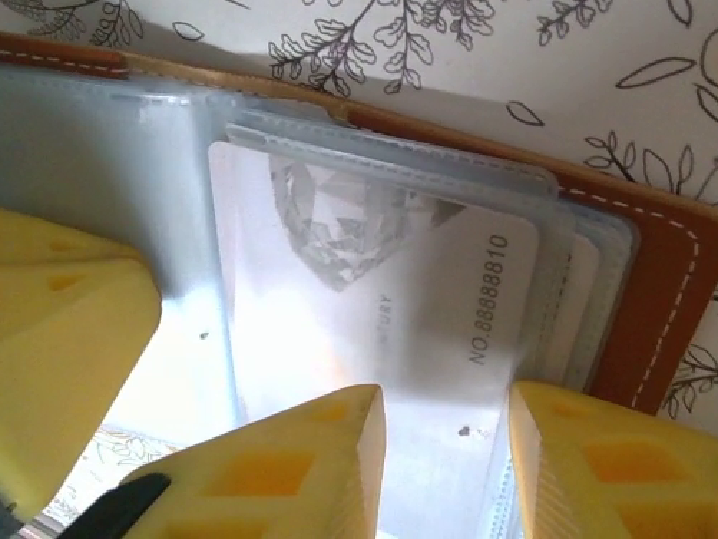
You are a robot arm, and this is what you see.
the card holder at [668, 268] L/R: right
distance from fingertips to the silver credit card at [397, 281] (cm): 2.4
